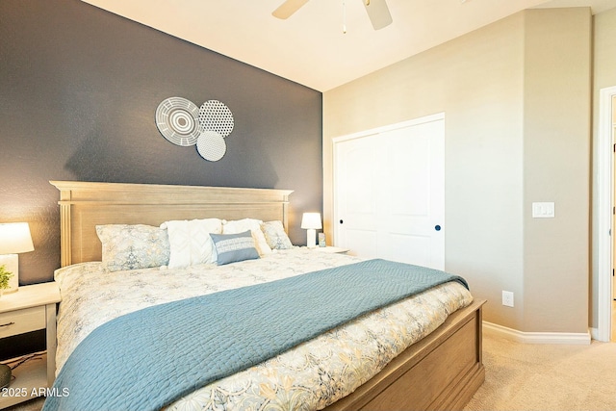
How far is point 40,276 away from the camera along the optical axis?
2166mm

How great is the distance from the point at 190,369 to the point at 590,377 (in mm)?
2565

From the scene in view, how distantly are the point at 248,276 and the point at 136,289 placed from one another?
63cm

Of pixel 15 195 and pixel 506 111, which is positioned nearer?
pixel 15 195

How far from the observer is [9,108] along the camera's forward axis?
205cm

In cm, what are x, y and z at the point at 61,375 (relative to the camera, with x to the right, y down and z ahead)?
(-87, 60, 101)

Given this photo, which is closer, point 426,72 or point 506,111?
point 506,111

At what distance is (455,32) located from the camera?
9.05ft

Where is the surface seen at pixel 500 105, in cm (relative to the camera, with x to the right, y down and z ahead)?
(172, -90, 259)

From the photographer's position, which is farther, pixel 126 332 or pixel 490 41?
pixel 490 41

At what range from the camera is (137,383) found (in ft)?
2.54

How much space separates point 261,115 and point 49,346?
2783mm

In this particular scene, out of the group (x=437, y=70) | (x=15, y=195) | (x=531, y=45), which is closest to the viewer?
(x=15, y=195)

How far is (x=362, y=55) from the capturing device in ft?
10.4

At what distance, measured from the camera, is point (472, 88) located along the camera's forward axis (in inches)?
108

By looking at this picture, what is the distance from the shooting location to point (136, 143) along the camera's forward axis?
2598 mm

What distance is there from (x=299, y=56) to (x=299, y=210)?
1.87 metres

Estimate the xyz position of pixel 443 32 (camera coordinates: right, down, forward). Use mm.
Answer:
(1290, -1653, 2754)

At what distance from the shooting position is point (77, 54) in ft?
7.61

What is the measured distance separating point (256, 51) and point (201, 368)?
3086 millimetres

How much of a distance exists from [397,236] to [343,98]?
1986mm

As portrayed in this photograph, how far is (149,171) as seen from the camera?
2.67 metres

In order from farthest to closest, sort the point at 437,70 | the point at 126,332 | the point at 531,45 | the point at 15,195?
1. the point at 437,70
2. the point at 531,45
3. the point at 15,195
4. the point at 126,332
